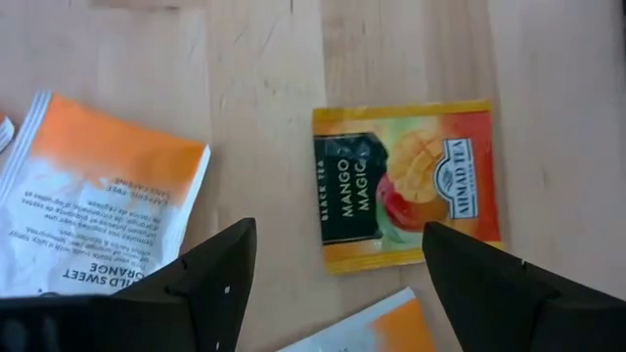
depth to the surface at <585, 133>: 0.147 meters.
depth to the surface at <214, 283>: 0.071 meters.
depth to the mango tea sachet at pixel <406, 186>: 0.132 meters.
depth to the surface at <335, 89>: 0.131 meters.
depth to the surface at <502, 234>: 0.139 meters.
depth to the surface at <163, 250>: 0.118 meters.
